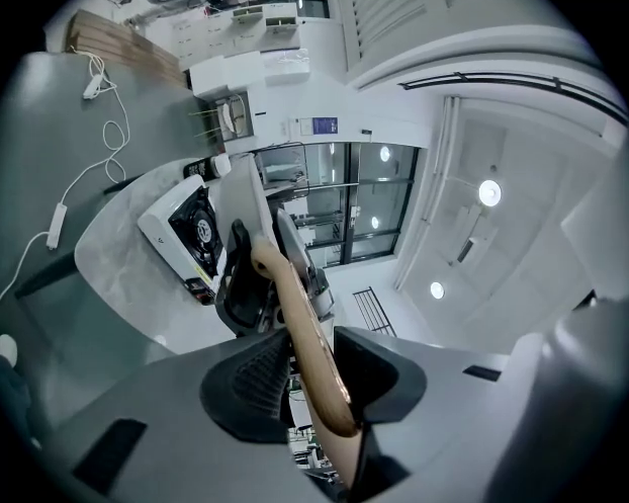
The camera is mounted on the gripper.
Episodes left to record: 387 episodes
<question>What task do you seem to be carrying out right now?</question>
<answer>I seem to be holding a wooden-handled utensil in my gripper near a table, perhaps for a cooking task.</answer>
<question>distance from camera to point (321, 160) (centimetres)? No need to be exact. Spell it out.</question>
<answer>two hundred seventy-three centimetres</answer>
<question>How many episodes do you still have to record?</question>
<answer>I still have 387 episodes left to record.</answer>
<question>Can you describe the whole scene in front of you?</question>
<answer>The view is a rotated fisheye image of a bright indoor room with white walls, round ceiling lights and a dark-framed glass partition. My dark gripper fingers hold a long, light-brown wooden object, and beyond them is a table with a white and black portable stove on it. A white cable with a power strip lies on the grey floor.</answer>
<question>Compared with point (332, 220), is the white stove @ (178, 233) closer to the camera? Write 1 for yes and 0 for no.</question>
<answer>1</answer>
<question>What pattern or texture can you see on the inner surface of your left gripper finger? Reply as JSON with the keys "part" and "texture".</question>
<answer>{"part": "left gripper finger", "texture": "ridged"}</answer>
